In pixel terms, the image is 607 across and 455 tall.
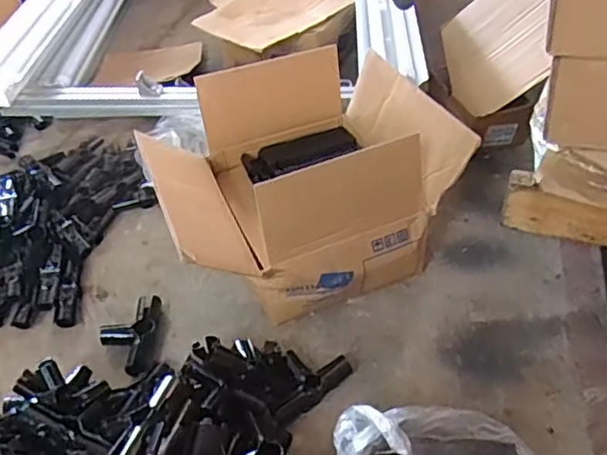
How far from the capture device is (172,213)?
87.0 cm

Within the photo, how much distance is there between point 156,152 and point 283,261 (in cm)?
27.6

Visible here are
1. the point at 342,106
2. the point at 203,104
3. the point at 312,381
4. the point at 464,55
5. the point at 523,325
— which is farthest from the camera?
the point at 464,55

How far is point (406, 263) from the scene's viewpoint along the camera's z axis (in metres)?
1.002

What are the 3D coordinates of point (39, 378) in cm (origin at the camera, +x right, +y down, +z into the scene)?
(-35.3, 20.2, 81.6)

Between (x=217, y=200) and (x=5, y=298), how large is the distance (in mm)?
383

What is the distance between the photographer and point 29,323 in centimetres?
98.7

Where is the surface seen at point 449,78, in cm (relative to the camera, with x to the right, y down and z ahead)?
(32.8, -33.5, 136.8)

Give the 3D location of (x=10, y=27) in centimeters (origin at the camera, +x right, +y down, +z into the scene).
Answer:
(-62.3, -42.6, 129.7)

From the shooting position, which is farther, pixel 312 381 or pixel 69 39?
pixel 69 39

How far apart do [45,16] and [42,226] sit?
1.735ft

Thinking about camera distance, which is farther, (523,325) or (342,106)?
(342,106)

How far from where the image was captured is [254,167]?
114.2 cm

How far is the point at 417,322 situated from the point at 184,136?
24.08 inches

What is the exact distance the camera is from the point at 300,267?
2.972ft

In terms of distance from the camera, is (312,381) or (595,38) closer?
(595,38)

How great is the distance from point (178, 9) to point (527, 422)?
1677 mm

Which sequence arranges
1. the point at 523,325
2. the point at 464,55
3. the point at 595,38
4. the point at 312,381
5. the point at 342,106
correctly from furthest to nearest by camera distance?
the point at 464,55 → the point at 342,106 → the point at 523,325 → the point at 312,381 → the point at 595,38

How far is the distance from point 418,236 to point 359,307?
149 millimetres

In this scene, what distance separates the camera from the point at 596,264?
1071mm

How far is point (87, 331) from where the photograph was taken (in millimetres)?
975

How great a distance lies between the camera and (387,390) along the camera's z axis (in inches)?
34.47

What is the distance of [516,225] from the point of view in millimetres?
1034
